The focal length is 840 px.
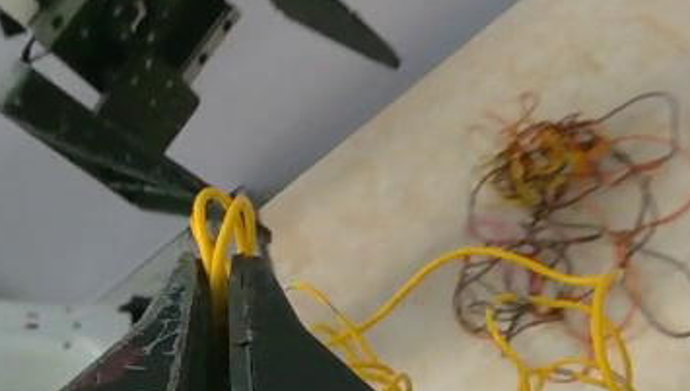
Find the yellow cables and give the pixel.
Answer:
(481, 253)

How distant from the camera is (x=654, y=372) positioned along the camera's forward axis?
50.3cm

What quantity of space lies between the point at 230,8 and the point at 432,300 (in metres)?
0.32

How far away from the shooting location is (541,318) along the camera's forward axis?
22.47 inches

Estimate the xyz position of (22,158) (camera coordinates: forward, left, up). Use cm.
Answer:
(81.1, 32.4, 3.7)

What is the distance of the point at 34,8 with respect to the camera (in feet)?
1.03

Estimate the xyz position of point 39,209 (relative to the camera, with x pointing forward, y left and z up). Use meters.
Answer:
(0.845, 0.318, -0.014)

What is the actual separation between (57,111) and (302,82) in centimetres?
52.9

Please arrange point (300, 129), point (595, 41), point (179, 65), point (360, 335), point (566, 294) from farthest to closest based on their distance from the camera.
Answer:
point (300, 129) > point (595, 41) > point (360, 335) > point (566, 294) > point (179, 65)

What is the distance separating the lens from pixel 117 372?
8.9 cm

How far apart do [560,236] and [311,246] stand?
0.807 ft

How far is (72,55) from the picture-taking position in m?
0.34

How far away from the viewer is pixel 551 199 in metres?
0.61

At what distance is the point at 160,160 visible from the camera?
13.26 inches

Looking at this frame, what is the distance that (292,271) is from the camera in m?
0.76

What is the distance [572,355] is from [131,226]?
51.1 centimetres

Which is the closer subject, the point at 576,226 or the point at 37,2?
the point at 37,2

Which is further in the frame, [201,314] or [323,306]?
[323,306]
